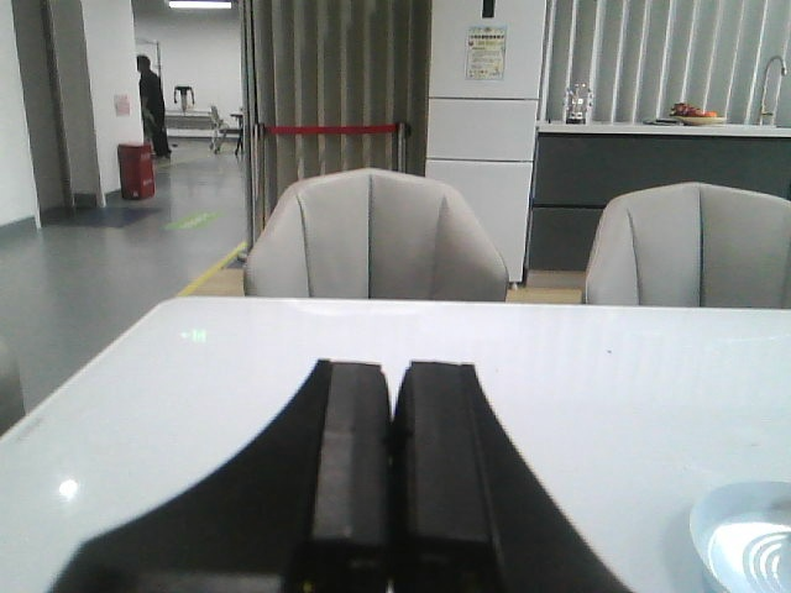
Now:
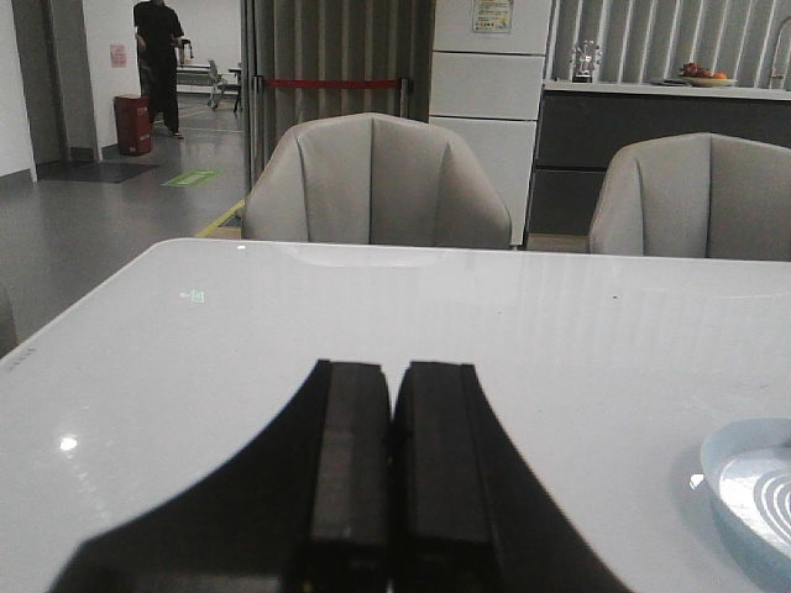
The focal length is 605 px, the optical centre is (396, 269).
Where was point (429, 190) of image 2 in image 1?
[427, 242]
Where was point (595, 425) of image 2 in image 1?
[590, 490]
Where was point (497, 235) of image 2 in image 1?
[494, 286]
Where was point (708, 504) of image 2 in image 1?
[698, 569]
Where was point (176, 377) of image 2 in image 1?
[183, 447]
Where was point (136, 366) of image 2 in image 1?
[144, 436]
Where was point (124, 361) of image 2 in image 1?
[132, 431]
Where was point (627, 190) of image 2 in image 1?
[619, 240]
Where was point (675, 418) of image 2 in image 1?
[668, 480]
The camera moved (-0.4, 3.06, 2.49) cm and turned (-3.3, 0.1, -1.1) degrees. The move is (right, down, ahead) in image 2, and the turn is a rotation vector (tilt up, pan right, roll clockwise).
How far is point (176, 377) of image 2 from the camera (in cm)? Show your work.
In image 1: (183, 447)
Lens distortion: small
Corrected for the turn = (183, 447) rotated by (3.3, -0.1, 1.1) degrees = (182, 406)
Parallax in y = 406 - 377 = 29 px
Pixels from centre = 406 - 269 = 137 px
Depth = (focal length * move down - pixels from centre * move ahead) / parallax = (605 * 3.06 - 137 * 2.49) / 29 = (1851.3 - 341.13) / 29 = 1510.17 / 29 = 52.1 cm
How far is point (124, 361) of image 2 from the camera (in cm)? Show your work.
In image 1: (132, 431)
Lens distortion: small
Corrected for the turn = (132, 431) rotated by (3.3, -0.1, 1.1) degrees = (132, 389)
Parallax in y = 389 - 361 = 28 px
Pixels from centre = 389 - 269 = 120 px
Depth = (focal length * move down - pixels from centre * move ahead) / parallax = (605 * 3.06 - 120 * 2.49) / 28 = (1851.3 - 298.8) / 28 = 1552.5 / 28 = 55.4 cm
